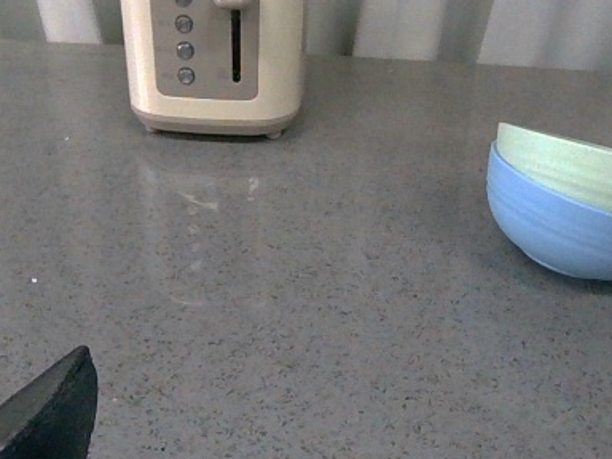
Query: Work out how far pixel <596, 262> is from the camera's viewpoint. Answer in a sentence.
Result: Seen from the camera, pixel <596, 262> lies at a depth of 349 millimetres.
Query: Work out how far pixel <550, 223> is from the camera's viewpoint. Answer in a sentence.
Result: Seen from the camera, pixel <550, 223> lies at a depth of 354 millimetres.
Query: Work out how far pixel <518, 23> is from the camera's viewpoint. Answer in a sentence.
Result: Seen from the camera, pixel <518, 23> lies at a depth of 779 millimetres.
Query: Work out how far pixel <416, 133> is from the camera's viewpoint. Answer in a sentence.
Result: Seen from the camera, pixel <416, 133> lies at a depth of 602 millimetres.
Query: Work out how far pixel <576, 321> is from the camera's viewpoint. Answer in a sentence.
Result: Seen from the camera, pixel <576, 321> lies at a depth of 372 millimetres.
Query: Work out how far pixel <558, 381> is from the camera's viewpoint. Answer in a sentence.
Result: Seen from the camera, pixel <558, 381> lies at a depth of 329 millimetres.
